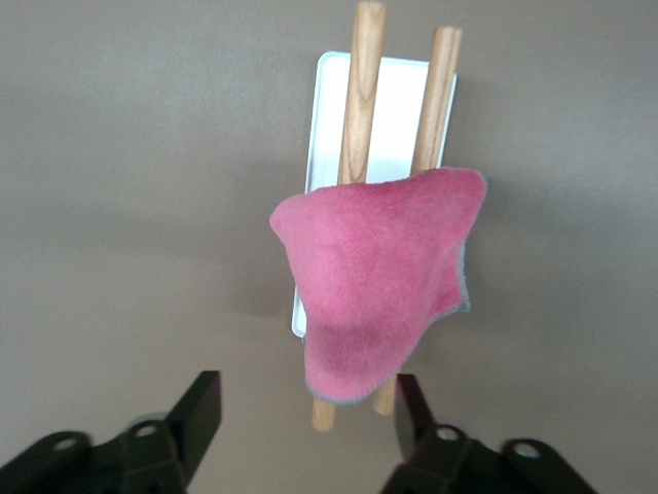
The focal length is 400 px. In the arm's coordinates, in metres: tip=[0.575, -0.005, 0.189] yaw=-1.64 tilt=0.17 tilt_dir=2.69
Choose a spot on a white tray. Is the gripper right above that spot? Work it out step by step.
White tray: pixel (401, 86)
Spot straight below the gripper: (320, 337)
Offset right in the image ≈ 0.056 m
Offset up in the image ≈ 0.149 m
Image right, in the arm's axes = (cos(yaw), sin(yaw)) = (cos(-1.64), sin(-1.64)) = (-0.069, -0.998)
Image up, in the arm's axes = (-sin(yaw), cos(yaw)) = (0.998, -0.069)
Move = offset right × image right + offset up × image up = 0.056 × (-0.069, -0.998) + 0.149 × (0.998, -0.069) = (0.145, -0.066) m
Goal = tip + move = (0.575, -0.005) + (0.145, -0.066) = (0.720, -0.071) m
Distance to move = √(0.145² + (-0.066)²) = 0.159 m
Lined up (within 0.02 m)? 0.159 ≥ 0.02, so no
